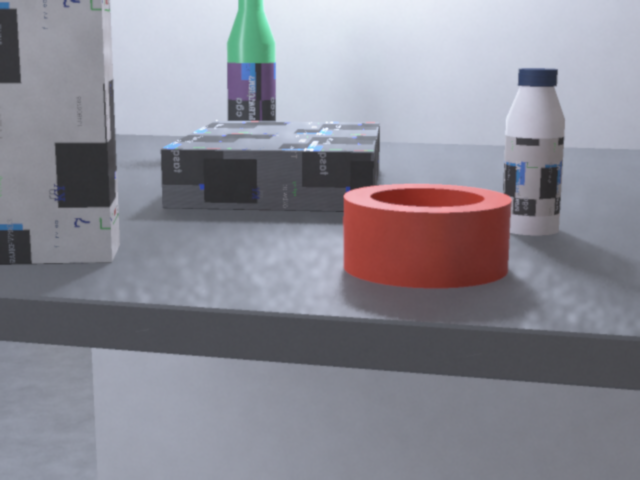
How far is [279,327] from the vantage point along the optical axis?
0.558 metres

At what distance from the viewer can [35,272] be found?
0.645 meters

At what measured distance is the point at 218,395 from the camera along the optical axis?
152.1 cm

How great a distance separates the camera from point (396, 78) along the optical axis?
4.469 feet

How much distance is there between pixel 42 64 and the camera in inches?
25.18

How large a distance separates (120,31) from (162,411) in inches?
23.06

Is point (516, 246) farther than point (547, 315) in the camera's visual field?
Yes

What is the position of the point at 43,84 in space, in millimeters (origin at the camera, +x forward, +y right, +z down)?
(642, -180, -101)

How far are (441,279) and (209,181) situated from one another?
31.7cm

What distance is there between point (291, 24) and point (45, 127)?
2.550 ft

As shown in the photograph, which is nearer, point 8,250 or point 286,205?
point 8,250

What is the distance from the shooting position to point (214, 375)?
1.515 metres

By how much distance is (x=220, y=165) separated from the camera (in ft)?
2.823

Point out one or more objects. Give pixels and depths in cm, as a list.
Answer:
- box [270,165]: 85.7 cm

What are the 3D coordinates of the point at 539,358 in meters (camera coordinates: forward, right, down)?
(0.530, 0.118, 0.064)

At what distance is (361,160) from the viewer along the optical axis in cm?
85.0

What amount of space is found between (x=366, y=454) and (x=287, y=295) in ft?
3.102

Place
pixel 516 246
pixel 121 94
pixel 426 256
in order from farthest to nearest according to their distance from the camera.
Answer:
1. pixel 121 94
2. pixel 516 246
3. pixel 426 256
